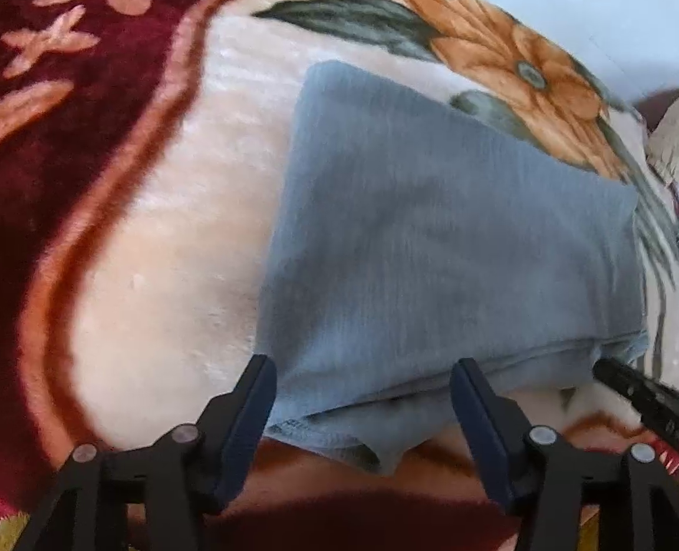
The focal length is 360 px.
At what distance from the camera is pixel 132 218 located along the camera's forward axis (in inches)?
5.82

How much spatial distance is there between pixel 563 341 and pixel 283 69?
10.47 inches

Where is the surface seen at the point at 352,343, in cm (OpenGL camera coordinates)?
(0.5, -2.8, -14.8)

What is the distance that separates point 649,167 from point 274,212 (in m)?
0.852

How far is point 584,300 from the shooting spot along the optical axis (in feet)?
0.735

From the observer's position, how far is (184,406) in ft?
0.429

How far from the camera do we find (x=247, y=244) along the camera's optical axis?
0.165 meters

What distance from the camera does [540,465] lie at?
0.205ft

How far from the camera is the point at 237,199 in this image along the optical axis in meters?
0.172

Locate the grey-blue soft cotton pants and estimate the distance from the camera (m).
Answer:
(447, 245), 0.191 m

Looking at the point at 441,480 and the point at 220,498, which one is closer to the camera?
the point at 220,498

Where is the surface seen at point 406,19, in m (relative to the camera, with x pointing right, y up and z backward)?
(0.081, 0.328, -0.370)

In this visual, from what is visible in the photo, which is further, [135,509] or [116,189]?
[116,189]

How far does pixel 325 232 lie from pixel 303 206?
16 mm

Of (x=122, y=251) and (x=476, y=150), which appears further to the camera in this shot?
(x=476, y=150)

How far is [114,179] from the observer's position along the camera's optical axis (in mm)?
150

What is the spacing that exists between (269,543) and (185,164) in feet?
0.611

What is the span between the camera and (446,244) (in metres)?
0.191
